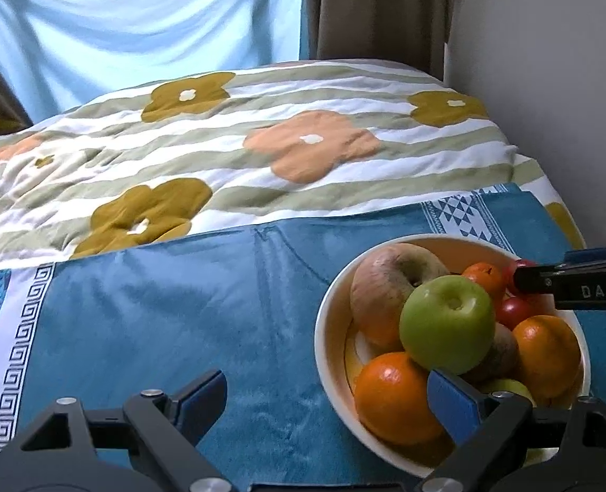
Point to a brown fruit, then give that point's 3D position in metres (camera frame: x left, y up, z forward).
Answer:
(500,356), at (-0.119, -0.065, 0.208)

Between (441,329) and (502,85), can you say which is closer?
(441,329)

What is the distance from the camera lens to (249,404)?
254mm

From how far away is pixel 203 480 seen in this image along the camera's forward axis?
0.061m

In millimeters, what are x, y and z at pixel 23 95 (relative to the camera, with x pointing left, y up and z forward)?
(1192, 676, 1275)

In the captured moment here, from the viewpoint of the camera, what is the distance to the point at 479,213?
1.253 feet

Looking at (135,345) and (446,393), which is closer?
(446,393)

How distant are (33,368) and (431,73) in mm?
1516

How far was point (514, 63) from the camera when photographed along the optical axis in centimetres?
95.8

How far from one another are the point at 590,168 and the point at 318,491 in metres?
1.020

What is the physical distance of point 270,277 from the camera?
33.6cm

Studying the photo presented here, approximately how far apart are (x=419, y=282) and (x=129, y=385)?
0.227 m

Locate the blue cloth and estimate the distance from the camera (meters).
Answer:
[165,311], 0.316 meters

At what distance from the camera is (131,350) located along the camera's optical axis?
290 millimetres

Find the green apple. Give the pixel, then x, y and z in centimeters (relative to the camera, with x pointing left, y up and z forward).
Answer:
[447, 324], at (-7.2, -3.9, 18.5)

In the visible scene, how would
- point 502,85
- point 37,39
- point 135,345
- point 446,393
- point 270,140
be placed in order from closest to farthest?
point 446,393, point 135,345, point 270,140, point 502,85, point 37,39

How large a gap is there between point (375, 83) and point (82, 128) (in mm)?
880

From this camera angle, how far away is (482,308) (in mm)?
187

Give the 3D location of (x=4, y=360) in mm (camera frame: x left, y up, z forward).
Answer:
(285, -98, 280)

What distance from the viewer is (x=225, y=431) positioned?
240mm
